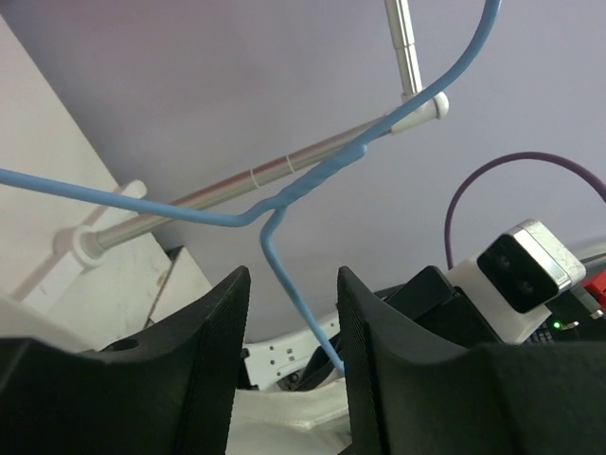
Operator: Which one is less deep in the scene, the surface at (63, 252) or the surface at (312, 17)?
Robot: The surface at (63, 252).
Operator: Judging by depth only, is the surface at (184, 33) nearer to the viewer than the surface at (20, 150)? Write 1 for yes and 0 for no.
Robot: 0
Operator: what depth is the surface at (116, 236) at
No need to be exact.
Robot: Approximately 18 inches.
